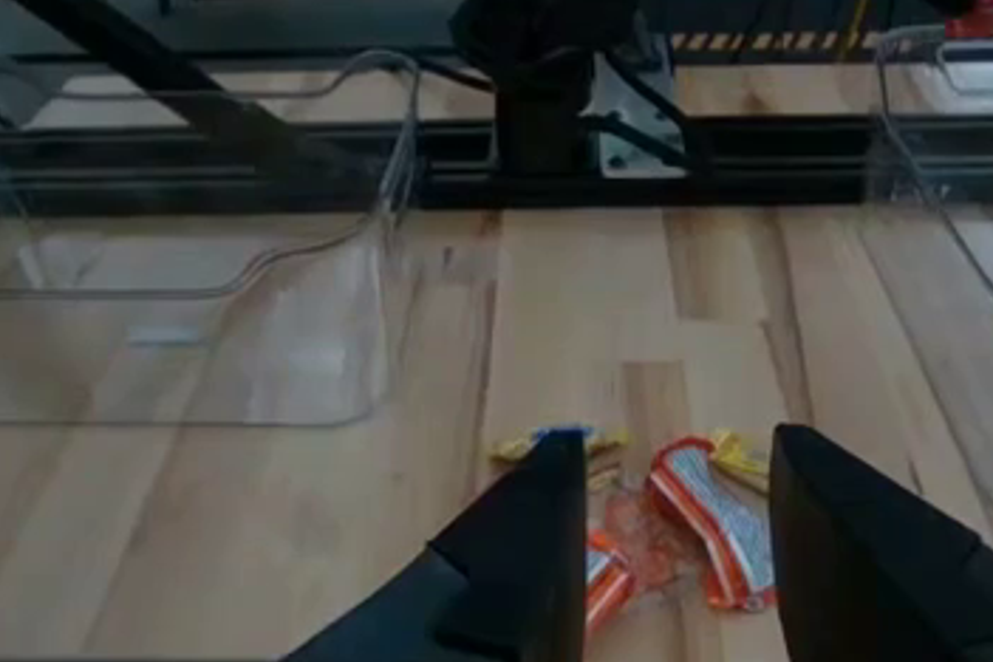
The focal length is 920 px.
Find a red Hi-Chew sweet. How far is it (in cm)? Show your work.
Location: (719, 519)
Endpoints: (673, 443), (762, 610)
Size in pixels = √((762 − 673)² + (610 − 443)²) = 189 px
Actual size ≈ 7.3 cm
Depth = focal length × actual size / size in pixels = 920 × 7.3 / 189 = 35.5 cm
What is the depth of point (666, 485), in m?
0.360
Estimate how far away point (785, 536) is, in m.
0.093
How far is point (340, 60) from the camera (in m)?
0.689
